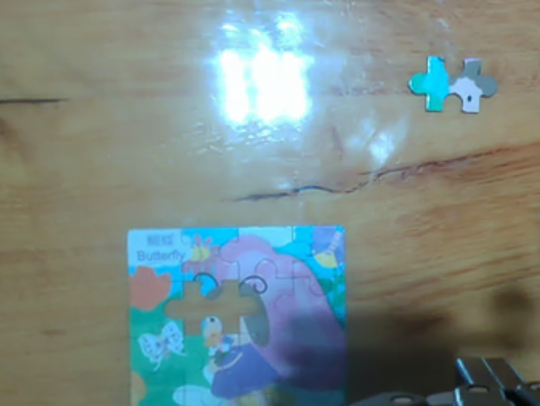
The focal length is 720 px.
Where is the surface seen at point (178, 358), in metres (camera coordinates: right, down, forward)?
(-0.051, 0.087, 0.417)

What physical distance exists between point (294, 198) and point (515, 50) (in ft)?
0.508

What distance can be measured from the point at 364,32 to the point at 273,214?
11.6 cm

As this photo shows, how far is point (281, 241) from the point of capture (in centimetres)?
41.5

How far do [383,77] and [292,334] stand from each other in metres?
0.156

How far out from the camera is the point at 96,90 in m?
0.416

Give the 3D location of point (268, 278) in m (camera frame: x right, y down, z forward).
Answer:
(-0.001, 0.043, 0.416)

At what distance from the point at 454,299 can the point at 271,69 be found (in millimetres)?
169

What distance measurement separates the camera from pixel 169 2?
0.414 m

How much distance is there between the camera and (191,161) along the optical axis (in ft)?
1.364

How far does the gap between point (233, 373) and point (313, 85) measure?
16.9 cm

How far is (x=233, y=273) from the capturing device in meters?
0.415

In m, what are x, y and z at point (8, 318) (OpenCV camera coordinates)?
(-0.142, 0.063, 0.419)

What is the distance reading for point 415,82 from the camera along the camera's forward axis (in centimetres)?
41.1

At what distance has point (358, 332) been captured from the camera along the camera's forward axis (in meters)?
0.416

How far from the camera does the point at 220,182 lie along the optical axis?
0.416m

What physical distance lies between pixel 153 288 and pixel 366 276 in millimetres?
120

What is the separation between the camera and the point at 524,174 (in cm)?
41.1
